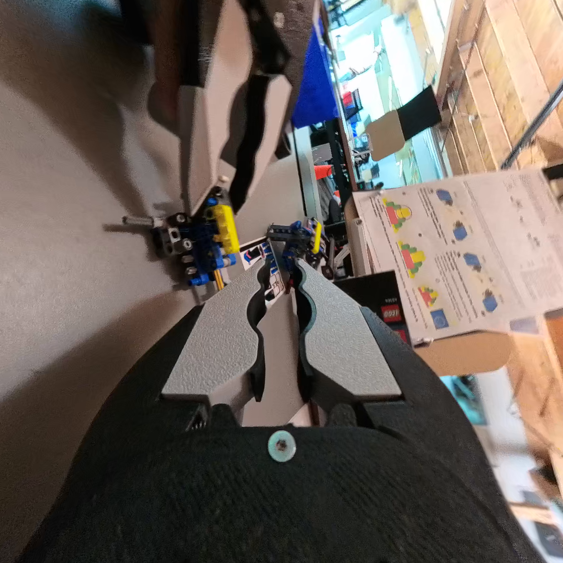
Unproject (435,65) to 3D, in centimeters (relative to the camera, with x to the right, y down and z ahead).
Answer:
(319.6, -447.1, 489.0)

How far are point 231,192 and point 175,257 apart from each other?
2.43 inches

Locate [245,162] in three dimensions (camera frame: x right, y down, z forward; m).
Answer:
(-0.025, -0.083, 0.165)

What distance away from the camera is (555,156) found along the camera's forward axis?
3327 mm

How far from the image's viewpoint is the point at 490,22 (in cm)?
388.3

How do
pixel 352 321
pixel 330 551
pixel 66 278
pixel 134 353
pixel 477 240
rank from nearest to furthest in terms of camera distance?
pixel 330 551, pixel 352 321, pixel 66 278, pixel 134 353, pixel 477 240

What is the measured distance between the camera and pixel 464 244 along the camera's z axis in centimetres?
42.6

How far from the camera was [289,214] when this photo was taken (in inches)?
16.31

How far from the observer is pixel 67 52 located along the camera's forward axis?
12.5 cm

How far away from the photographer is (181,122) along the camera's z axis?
121 millimetres

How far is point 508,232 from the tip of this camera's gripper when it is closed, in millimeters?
517

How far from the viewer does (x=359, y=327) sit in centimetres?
8.4

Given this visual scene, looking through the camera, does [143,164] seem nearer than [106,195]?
No

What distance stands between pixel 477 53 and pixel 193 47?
7.284 metres

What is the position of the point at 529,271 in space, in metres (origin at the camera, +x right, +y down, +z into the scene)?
(0.447, -0.017, 0.425)

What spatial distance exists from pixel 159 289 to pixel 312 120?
0.571 m

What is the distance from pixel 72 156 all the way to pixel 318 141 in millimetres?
2654

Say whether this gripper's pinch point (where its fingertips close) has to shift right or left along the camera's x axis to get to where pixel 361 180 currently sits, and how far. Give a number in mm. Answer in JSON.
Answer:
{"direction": "right", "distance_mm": 625}

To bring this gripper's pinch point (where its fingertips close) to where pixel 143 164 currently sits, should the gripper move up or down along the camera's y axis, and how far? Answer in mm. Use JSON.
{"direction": "up", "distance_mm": 63}

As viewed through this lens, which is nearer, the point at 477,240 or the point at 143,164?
the point at 143,164

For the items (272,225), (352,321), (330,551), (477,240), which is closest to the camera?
(330,551)

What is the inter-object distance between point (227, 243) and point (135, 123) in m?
0.102

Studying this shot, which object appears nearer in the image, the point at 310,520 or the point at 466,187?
the point at 310,520

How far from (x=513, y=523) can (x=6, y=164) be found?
187 mm

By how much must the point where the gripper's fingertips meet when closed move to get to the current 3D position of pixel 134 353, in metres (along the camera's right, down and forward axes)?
(-0.080, 0.054, -0.025)

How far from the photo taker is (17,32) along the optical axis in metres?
0.107

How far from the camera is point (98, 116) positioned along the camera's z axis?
134mm
